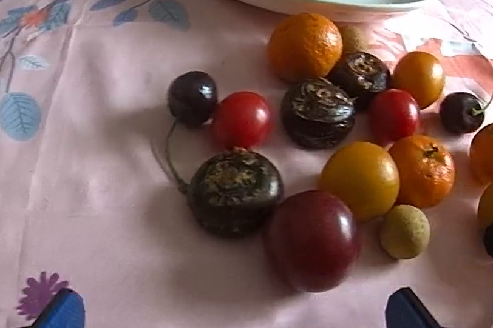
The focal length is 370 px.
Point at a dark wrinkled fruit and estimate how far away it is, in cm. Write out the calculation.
Pixel: (235, 191)
Edges: (207, 229), (260, 155)
Size in the image = sqrt((260 - 207)^2 + (229 - 155)^2) = 91 px
Physical size ≈ 4.0 cm
Distance = focal length * physical size / size in the image = 370 * 4.0 / 91 = 16.3 cm
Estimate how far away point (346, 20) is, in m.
0.235
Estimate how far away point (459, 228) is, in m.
0.171
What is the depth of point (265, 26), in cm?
24.5
